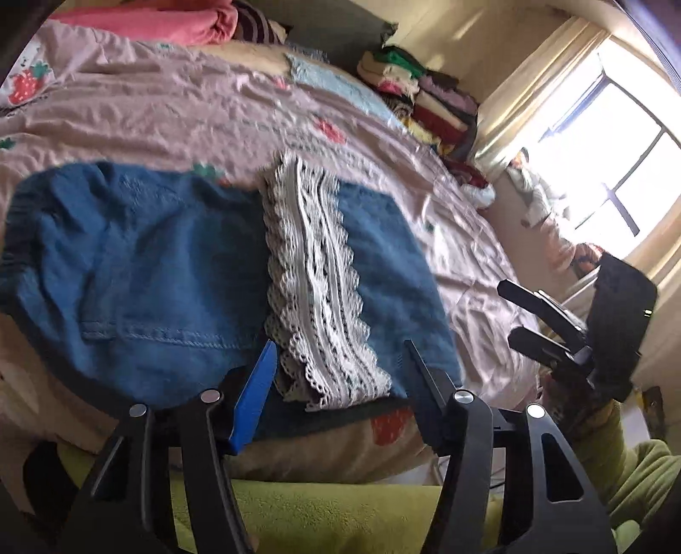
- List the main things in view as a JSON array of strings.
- ["folded blue denim garment", "white lace", "bed with pink bedspread", "stack of folded clothes", "window", "curtains", "black gripper"]
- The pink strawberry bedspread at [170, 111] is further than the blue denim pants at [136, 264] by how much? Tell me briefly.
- 10.5cm behind.
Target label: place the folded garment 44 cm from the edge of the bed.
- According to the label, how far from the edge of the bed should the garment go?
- 44 cm
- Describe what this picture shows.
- A folded denim garment with lace across it lies on a pink bed in a bedroom, with black gripper fingers in front and a bright window at the right.
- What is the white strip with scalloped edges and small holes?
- Lace trim
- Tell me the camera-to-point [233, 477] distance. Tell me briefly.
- Point [233, 477] sits about 11.9cm away.
